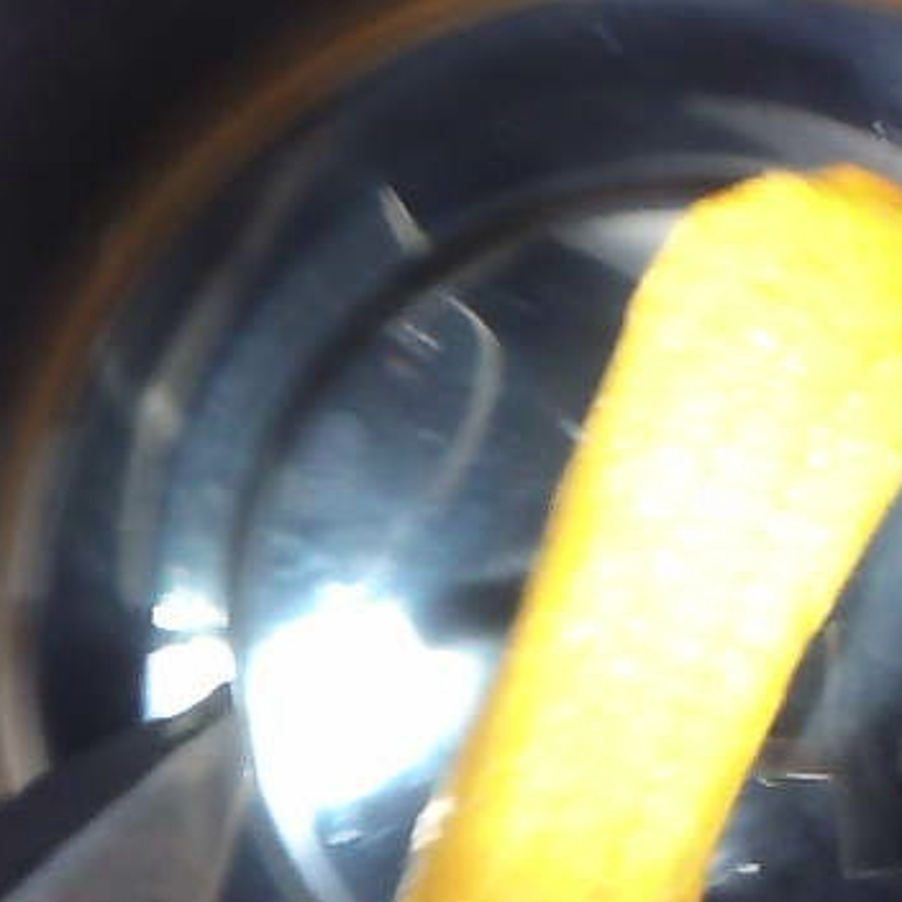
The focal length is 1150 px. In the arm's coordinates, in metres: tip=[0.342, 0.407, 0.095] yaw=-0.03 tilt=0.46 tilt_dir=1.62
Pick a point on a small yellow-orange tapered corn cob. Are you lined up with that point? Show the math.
Small yellow-orange tapered corn cob: pixel (703, 618)
Where the gripper would land: (580, 709)
Offset right in the picture ≈ 0.013 m
Offset up in the picture ≈ 0.010 m
Picture right, in the arm's axes = (cos(yaw), sin(yaw)) = (cos(-0.03), sin(-0.03)) = (1.000, -0.030)
Picture up, in the arm's axes = (-sin(yaw), cos(yaw)) = (0.030, 1.000)
Move = offset right · picture right + offset up · picture up = 0.013 · (1.000, -0.030) + 0.010 · (0.030, 1.000) = (0.013, 0.010) m
Target = tip + move = (0.342, 0.407) + (0.013, 0.010) = (0.355, 0.417) m
Length of the move = √(0.013² + 0.010²) = 0.016 m
Lined up (within 0.02 m)? 0.016 < 0.02, so yes
